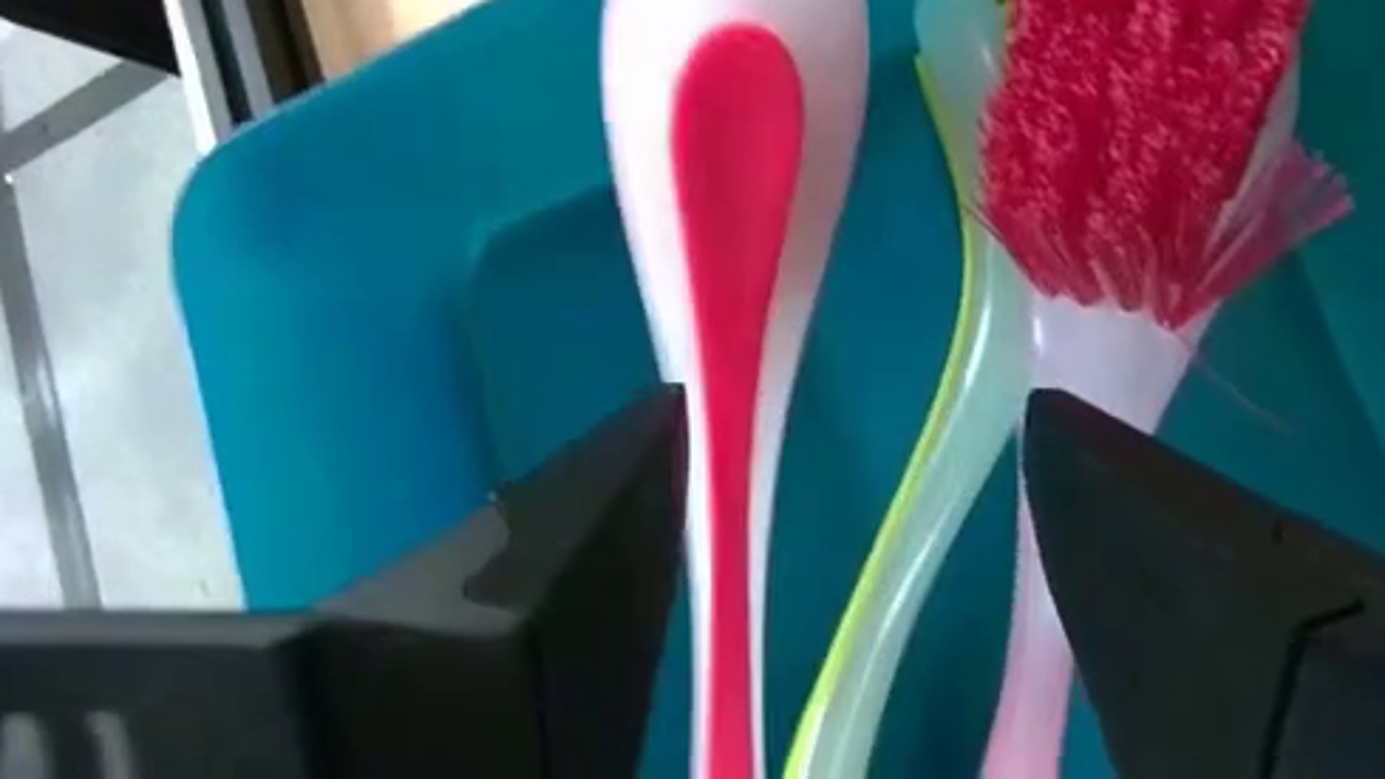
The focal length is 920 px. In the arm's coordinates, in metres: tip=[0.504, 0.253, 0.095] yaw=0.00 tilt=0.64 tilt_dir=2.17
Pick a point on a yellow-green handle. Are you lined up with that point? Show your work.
Yellow-green handle: at (992, 358)
Spot straight below the gripper: (973, 435)
Error right in the picture ≈ 0.003 m
Error up in the picture ≈ 0.013 m
Picture right, in the arm's axes = (cos(yaw), sin(yaw)) = (cos(0.00), sin(0.00)) = (1.000, 0.000)
Picture up, in the arm's axes = (-sin(yaw), cos(yaw)) = (0.000, 1.000)
Move = error right × picture right + error up × picture up = 0.003 × (1.000, 0.000) + 0.013 × (0.000, 1.000) = (0.003, 0.013) m
New position = tip + move = (0.504, 0.253) + (0.003, 0.013) = (0.507, 0.266) m
Length of the move = √(0.003² + 0.013²) = 0.013 m
Lined up (within 0.02 m)? 0.013 < 0.02, so yes
